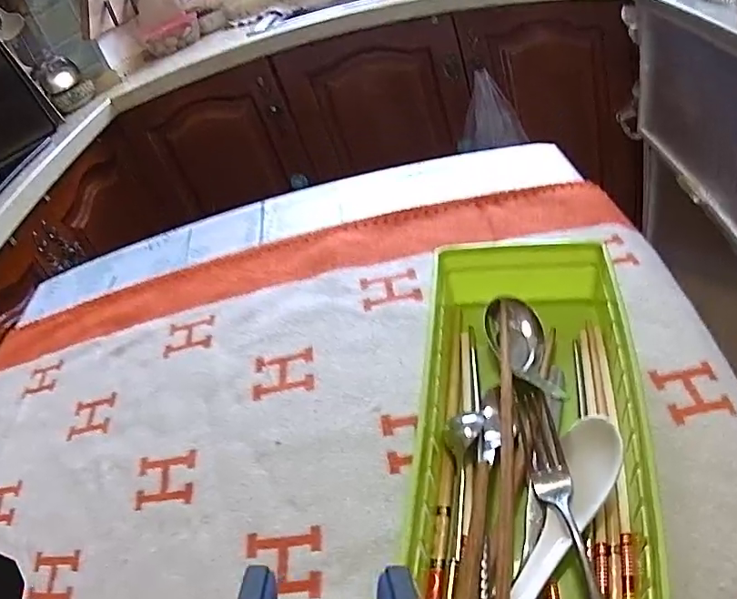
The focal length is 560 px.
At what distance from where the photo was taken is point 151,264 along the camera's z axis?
1.939 ft

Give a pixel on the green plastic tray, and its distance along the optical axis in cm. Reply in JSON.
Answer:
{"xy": [541, 275], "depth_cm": 37.7}

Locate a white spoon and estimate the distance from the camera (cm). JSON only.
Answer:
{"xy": [581, 462], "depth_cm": 26.1}

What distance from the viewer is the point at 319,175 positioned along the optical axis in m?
1.198

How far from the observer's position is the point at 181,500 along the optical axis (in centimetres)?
32.5

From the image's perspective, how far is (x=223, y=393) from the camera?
39.1cm

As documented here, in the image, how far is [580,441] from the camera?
268 mm

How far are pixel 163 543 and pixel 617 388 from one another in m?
0.289

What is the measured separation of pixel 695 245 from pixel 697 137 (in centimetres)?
22.8

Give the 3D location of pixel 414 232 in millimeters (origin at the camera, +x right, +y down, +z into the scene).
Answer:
(41, -60, 492)

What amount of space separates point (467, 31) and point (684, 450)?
95.9 centimetres

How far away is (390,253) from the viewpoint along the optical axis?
475mm

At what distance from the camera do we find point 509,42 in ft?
3.337

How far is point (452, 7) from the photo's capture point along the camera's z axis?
3.195 ft

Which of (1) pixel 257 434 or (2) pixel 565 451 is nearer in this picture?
(2) pixel 565 451

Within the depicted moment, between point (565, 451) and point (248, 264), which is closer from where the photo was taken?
point (565, 451)

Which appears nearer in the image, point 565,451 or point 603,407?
point 565,451

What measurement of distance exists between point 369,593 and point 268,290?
28.8 cm

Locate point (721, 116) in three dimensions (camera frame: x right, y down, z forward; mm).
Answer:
(550, -325, 720)
